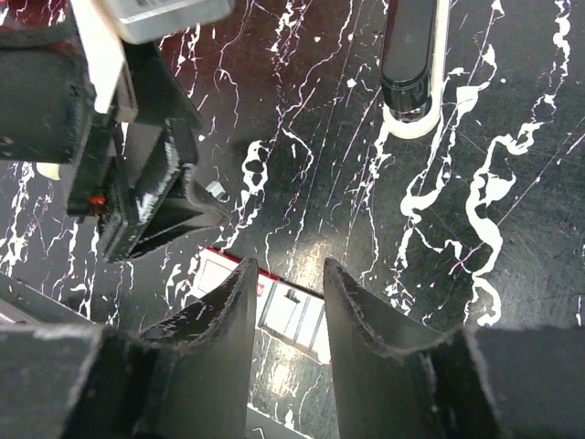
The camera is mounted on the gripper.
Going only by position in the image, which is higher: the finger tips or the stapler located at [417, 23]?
The stapler located at [417, 23].
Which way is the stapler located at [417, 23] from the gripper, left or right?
Right.
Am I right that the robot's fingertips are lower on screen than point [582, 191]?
Yes.
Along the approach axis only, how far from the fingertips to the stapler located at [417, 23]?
0.123 m.
